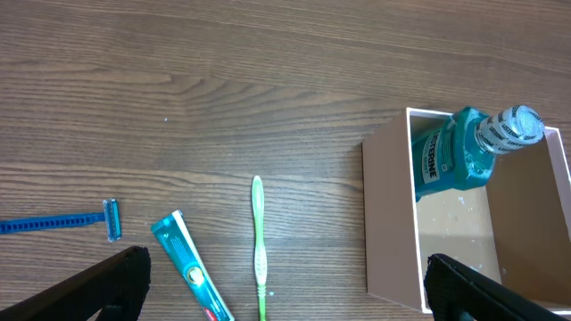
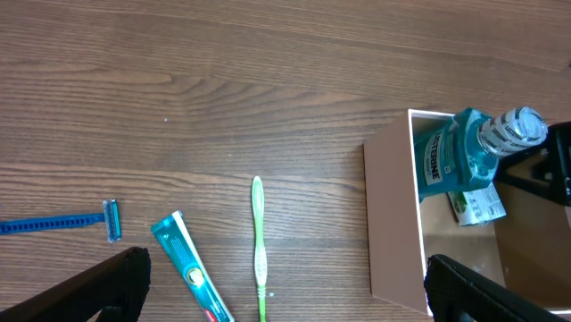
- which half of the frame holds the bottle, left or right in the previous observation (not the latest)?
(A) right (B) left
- A
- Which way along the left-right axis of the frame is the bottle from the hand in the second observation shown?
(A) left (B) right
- B
